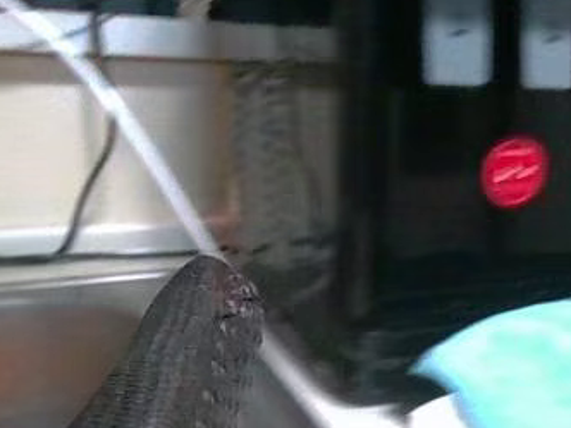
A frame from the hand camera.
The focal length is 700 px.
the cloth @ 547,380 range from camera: 0.33 meters
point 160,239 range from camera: 0.69 meters
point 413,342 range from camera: 0.37 meters
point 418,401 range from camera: 0.38 meters
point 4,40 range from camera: 0.61 meters
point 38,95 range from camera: 0.63 meters
